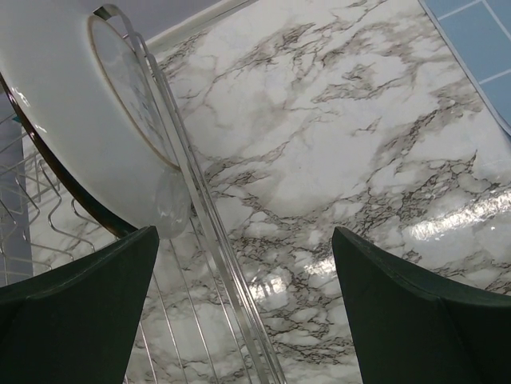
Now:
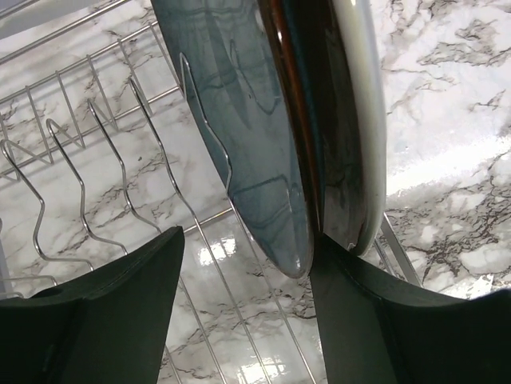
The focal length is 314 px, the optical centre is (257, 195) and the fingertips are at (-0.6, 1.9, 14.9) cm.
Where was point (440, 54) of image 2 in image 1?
[329, 93]
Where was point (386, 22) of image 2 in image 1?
[289, 74]
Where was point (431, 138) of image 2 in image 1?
[320, 159]
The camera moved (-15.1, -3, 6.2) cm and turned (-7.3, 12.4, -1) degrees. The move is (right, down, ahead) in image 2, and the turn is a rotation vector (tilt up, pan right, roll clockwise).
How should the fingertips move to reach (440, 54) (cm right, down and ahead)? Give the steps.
Same point in image 1: (329, 93)
Lens distortion: small
Without the rotation = (329, 93) rotated by (7.3, -12.4, 1) degrees = (264, 51)
Parallax in x = 264 - 440 = -176 px
Pixels from centre = 264 - 257 = 7 px
Depth = (focal length * move right - pixels from centre * move ahead) / parallax = (314 * (-15.1) - 7 * 6.2) / (-176) = (-4741.4 - 43.4) / (-176) = -4784.8 / (-176) = 27.2 cm
Right of the camera ~ 16.1 cm
Down from the camera ~ -12.4 cm
Offset = (right, down, depth) - fingertips = (16.1, -12.4, 27.2) - (-0.6, 1.9, 14.9) = (16.7, -14.3, 12.3) cm
Between the fingers? no
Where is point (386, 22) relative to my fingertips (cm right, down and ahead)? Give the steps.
Same point in image 1: (289, 74)
Lens distortion: small
Without the rotation = (289, 74) rotated by (7.3, -12.4, 1) degrees = (223, 25)
Parallax in x = 223 - 386 = -163 px
Pixels from centre = 223 - 257 = -34 px
Depth = (focal length * move right - pixels from centre * move ahead) / parallax = (314 * (-15.1) - (-34) * 6.2) / (-163) = (-4741.4 - (-210.8)) / (-163) = -4530.6 / (-163) = 27.8 cm
Right of the camera ~ 11.6 cm
Down from the camera ~ -15.5 cm
Offset = (right, down, depth) - fingertips = (11.6, -15.5, 27.8) - (-0.6, 1.9, 14.9) = (12.2, -17.4, 12.9) cm
Between the fingers? no
